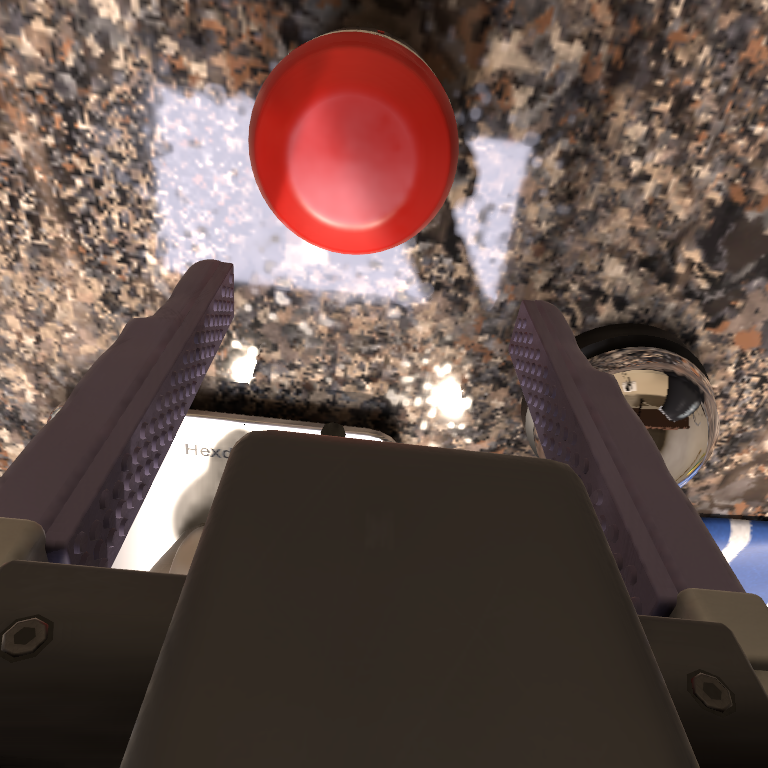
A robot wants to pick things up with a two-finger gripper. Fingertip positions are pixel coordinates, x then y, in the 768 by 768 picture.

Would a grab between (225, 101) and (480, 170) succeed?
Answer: Yes

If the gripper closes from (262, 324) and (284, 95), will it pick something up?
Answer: No

